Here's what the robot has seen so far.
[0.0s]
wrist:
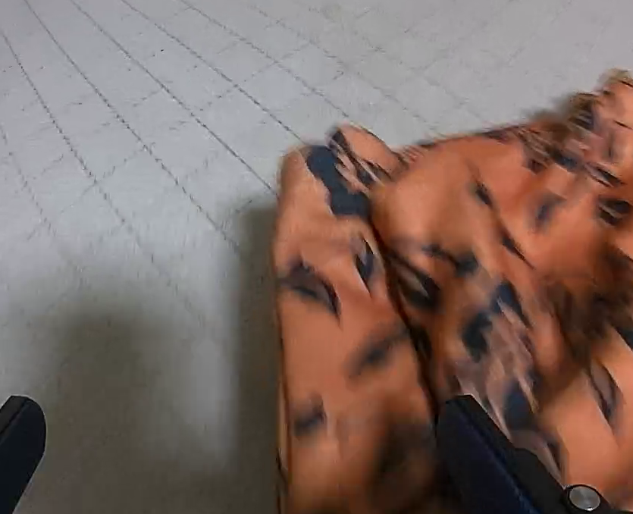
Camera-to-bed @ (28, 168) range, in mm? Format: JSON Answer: {"estimate_mm": 237}
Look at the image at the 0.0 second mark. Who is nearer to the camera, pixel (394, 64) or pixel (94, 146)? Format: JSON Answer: {"estimate": "pixel (94, 146)"}
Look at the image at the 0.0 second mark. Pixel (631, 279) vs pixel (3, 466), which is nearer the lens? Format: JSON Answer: {"estimate": "pixel (3, 466)"}
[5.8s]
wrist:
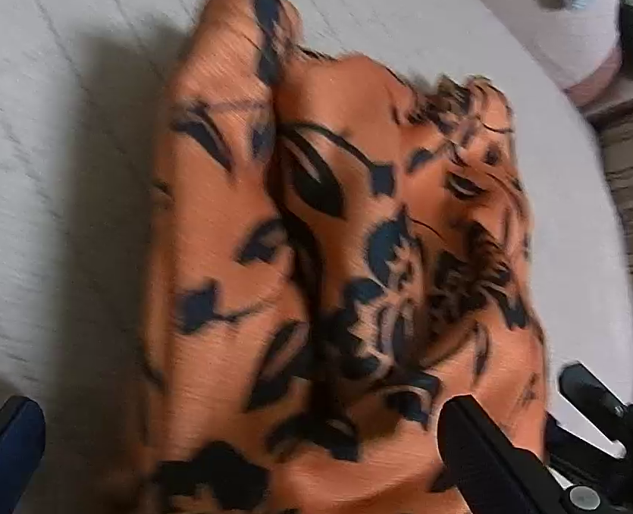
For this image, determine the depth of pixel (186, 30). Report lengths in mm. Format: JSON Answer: {"estimate_mm": 177}
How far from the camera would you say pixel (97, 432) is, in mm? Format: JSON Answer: {"estimate_mm": 114}
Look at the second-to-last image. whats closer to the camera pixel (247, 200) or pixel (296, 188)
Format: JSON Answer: {"estimate": "pixel (296, 188)"}
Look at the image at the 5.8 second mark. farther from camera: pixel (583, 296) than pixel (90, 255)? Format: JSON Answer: {"estimate": true}
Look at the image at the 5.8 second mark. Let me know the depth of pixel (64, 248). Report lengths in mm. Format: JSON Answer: {"estimate_mm": 121}
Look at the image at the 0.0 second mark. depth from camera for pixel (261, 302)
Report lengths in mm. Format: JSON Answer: {"estimate_mm": 202}
